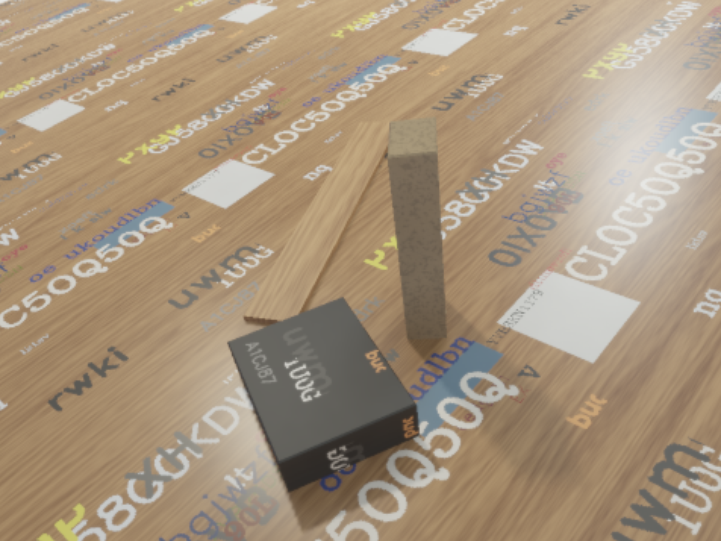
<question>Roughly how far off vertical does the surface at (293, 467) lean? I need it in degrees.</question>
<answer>1°.</answer>
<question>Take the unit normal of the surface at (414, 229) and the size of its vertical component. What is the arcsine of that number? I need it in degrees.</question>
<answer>0°.</answer>
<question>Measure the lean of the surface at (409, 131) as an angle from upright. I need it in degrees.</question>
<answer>90°.</answer>
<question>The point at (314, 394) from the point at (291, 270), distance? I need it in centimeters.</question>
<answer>12.5cm.</answer>
